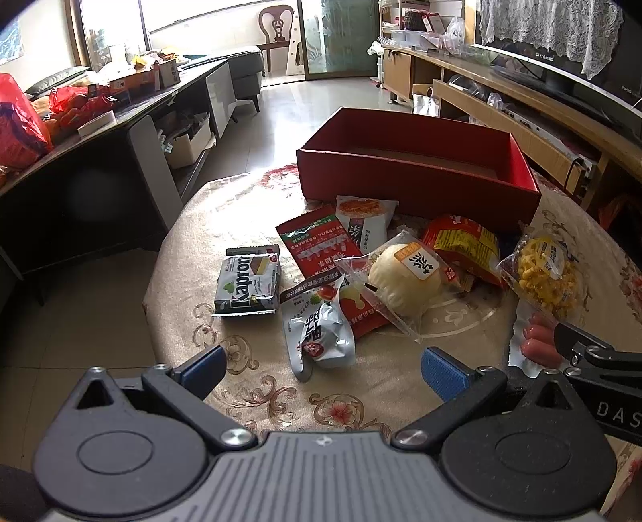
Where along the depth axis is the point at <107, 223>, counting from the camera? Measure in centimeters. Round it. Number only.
51

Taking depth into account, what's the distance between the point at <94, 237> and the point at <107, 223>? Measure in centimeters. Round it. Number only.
7

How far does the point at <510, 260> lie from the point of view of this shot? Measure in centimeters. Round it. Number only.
22

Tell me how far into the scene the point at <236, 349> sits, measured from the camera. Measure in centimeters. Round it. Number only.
23

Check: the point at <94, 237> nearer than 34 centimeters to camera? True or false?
false

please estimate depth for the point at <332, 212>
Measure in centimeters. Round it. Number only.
29

